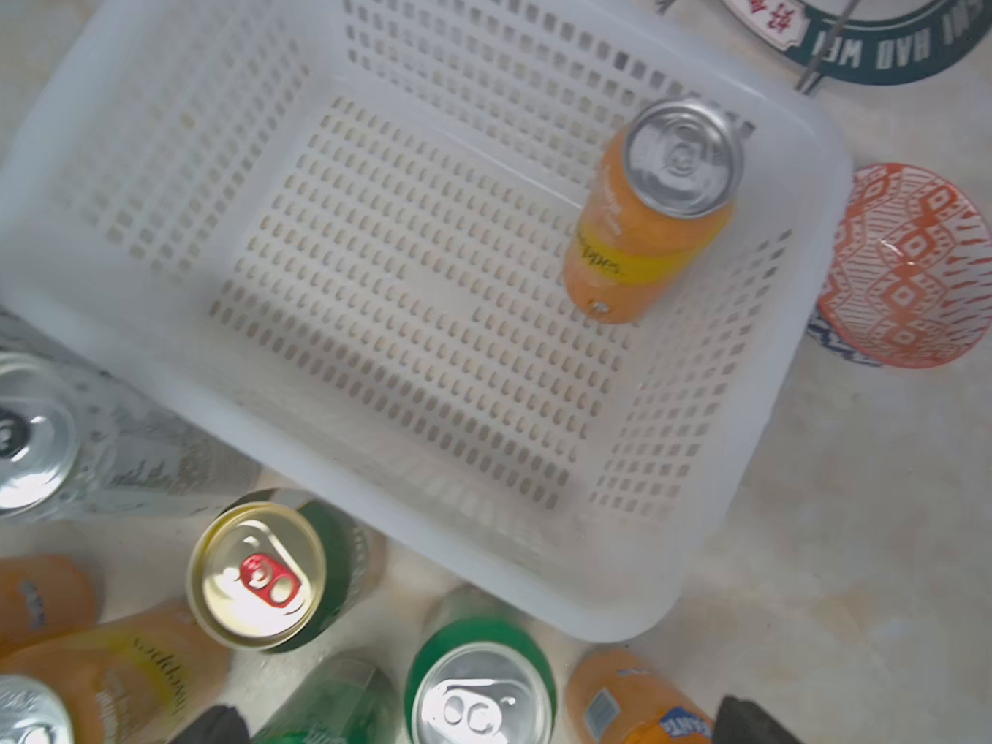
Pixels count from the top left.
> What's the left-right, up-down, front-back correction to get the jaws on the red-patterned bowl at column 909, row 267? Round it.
Right by 11 in / up by 1 in / forward by 11 in
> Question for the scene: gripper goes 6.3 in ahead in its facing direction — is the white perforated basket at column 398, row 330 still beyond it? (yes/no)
Yes
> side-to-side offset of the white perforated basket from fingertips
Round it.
Left by 2 in
